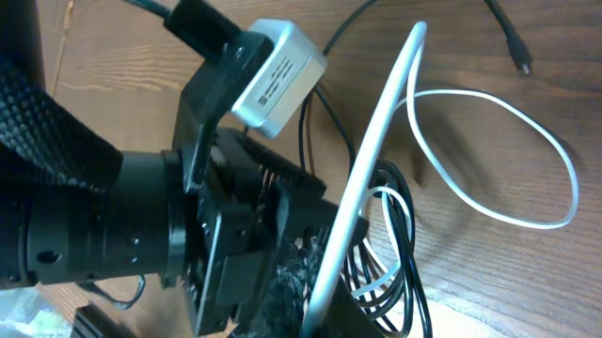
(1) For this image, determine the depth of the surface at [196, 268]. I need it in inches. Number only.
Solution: 5.2
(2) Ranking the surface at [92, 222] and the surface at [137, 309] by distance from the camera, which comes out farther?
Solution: surface at [137, 309]
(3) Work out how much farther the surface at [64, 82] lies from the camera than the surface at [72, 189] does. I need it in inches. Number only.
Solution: 23.4
